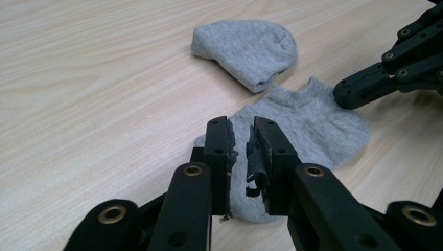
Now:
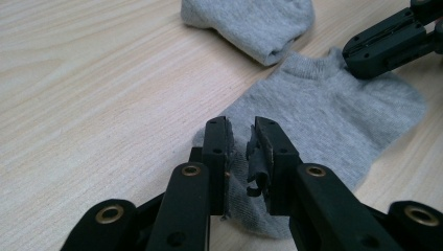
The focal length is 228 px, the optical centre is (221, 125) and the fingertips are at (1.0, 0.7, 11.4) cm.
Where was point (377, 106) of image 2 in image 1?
[335, 132]
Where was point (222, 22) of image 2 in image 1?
[222, 57]
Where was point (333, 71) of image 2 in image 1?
[307, 101]
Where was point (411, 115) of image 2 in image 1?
[358, 141]
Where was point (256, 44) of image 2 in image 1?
[247, 76]
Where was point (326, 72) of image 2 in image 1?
[300, 102]
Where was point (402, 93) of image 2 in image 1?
[355, 123]
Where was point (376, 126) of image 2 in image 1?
[333, 147]
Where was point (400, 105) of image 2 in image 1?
[352, 132]
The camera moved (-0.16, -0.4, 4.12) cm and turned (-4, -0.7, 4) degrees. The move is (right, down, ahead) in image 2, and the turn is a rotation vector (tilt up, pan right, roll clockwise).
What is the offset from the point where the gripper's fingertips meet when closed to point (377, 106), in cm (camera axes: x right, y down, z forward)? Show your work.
Match in image 1: (335, 132)
Lens distortion: small
With the camera's turn undone = (335, 132) rotated by (4, 0.7, -4) degrees = (338, 108)
Disparity in x = 338 − 377 = -39 px
Pixels from centre = 338 − 221 = 117 px
Depth = (focal length × move right − pixels from centre × move ahead) / disparity = (228 × (-0.16) − 117 × 4.12) / (-39) = (-36.48 − 482.04) / (-39) = -518.52 / (-39) = 13.3 cm
Right of the camera = (x − centre x) × depth / focal length = (377 − 221) × 13.3 / 228 = 9.1 cm
Down from the camera = (y − centre y) × depth / focal length = (106 − 125) × 13.3 / 228 = -1.1 cm
From the fingertips = (right, down, depth) − fingertips = (9.1, -1.1, 13.3) − (1.0, 0.7, 11.4) = (8.1, -1.8, 1.9) cm
Is that point where the fingertips would close? no
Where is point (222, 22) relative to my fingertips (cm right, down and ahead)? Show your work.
Match in image 1: (222, 57)
Lens distortion: small
With the camera's turn undone = (222, 57) rotated by (4, 0.7, -4) degrees = (219, 39)
Disparity in y = 39 − 22 = 17 px
Pixels from centre = 39 − 125 = -86 px
Depth = (focal length × move down − pixels from centre × move ahead) / disparity = (228 × (-0.4) − (-86) × 4.12) / 17 = (-91.2 − (-354.32)) / 17 = 263.12 / 17 = 15.5 cm
Right of the camera = (x − centre x) × depth / focal length = (222 − 221) × 15.5 / 228 = 0.1 cm
Down from the camera = (y − centre y) × depth / focal length = (22 − 125) × 15.5 / 228 = -7.0 cm
From the fingertips = (right, down, depth) − fingertips = (0.1, -7.0, 15.5) − (1.0, 0.7, 11.4) = (-0.9, -7.7, 4.1) cm
Is that point where the fingertips would close? no
